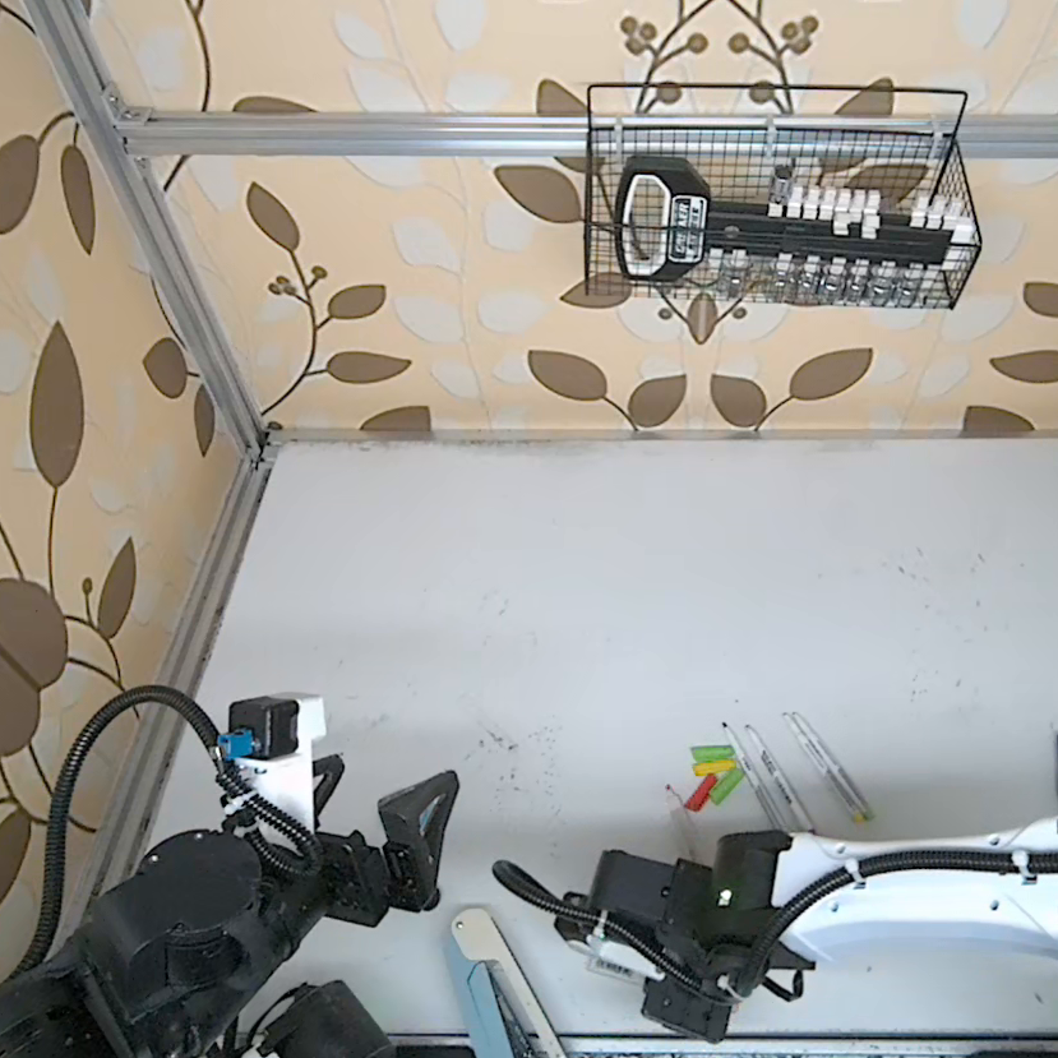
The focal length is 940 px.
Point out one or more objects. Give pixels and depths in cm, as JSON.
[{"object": "blue white stapler", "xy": [520, 1052], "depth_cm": 75.3}]
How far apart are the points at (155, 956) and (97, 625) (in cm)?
63.0
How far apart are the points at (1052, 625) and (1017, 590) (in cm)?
6.5
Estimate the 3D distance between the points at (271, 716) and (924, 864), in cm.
37.0
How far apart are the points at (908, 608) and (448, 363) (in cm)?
64.2
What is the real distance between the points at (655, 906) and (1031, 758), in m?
0.493
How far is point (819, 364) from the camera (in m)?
1.188
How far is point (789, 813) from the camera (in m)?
0.906
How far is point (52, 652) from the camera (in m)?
0.898
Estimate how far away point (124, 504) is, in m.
1.004
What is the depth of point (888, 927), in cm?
52.6
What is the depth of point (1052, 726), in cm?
96.2
